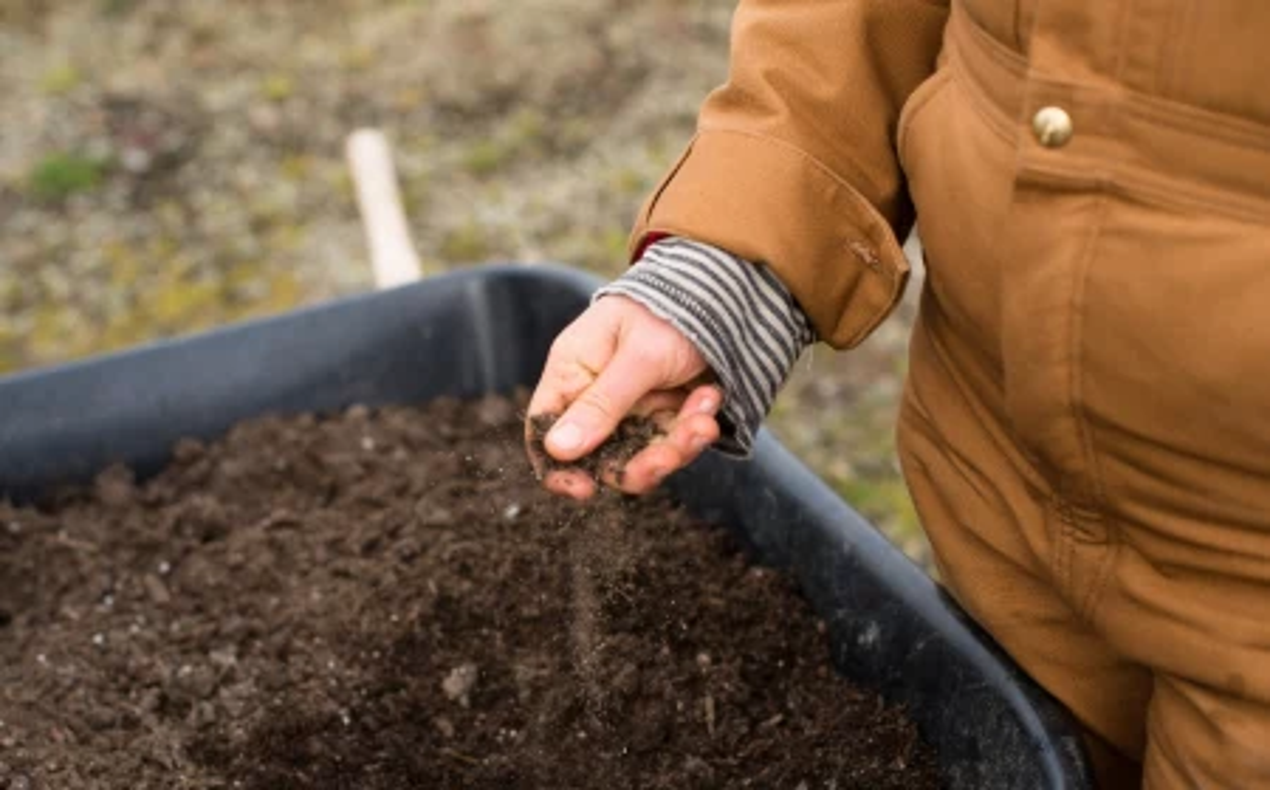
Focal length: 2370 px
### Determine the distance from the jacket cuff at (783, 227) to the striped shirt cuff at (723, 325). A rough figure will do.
6 cm

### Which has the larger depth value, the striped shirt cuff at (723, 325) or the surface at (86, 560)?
The surface at (86, 560)

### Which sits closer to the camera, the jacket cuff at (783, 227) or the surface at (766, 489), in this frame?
The jacket cuff at (783, 227)

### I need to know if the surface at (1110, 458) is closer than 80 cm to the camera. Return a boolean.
False

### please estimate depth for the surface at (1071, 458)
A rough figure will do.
107 cm

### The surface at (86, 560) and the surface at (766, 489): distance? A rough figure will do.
43 cm

